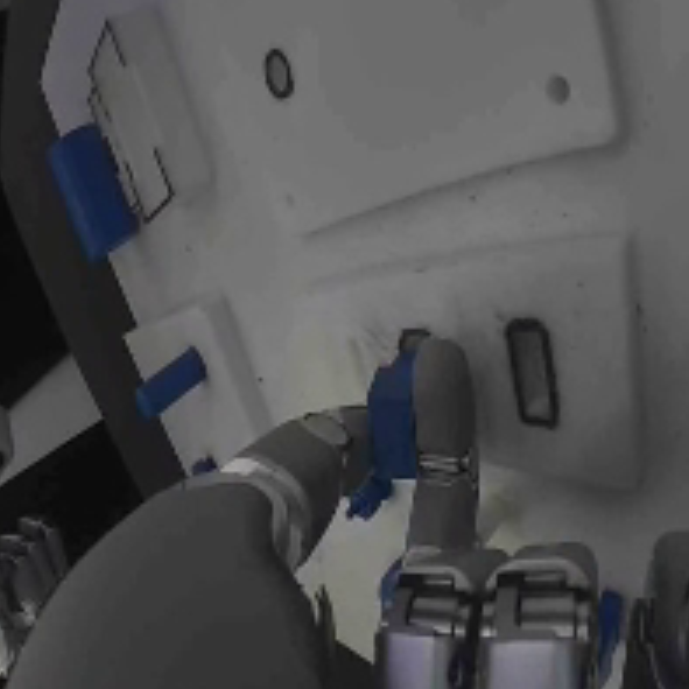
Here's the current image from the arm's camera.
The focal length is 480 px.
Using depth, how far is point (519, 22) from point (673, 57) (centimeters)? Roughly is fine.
That's roughly 3 cm.
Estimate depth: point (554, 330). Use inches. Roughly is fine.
Close to 4 in.
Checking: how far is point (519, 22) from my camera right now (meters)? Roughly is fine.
Roughly 0.09 m from the viewpoint.
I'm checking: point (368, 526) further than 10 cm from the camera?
Yes
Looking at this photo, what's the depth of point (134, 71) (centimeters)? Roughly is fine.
Its depth is about 18 cm.
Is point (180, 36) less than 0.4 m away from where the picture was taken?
Yes
